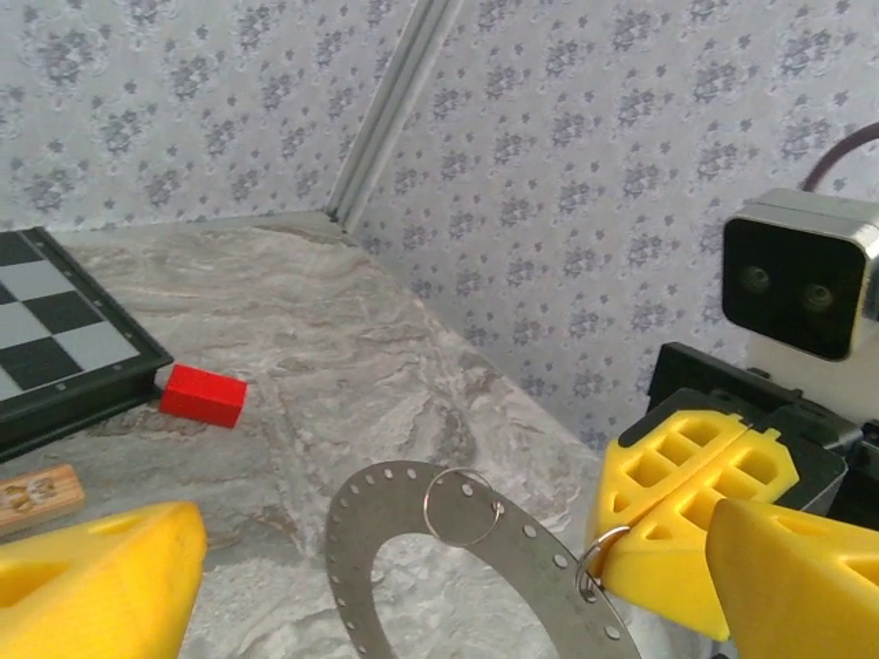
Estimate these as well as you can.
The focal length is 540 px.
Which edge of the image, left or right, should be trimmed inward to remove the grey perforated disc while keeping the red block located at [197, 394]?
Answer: right
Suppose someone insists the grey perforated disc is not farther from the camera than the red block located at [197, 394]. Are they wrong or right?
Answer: right
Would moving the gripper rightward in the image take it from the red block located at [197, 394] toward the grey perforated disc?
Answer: yes
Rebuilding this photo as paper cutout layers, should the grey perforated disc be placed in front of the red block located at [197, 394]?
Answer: yes
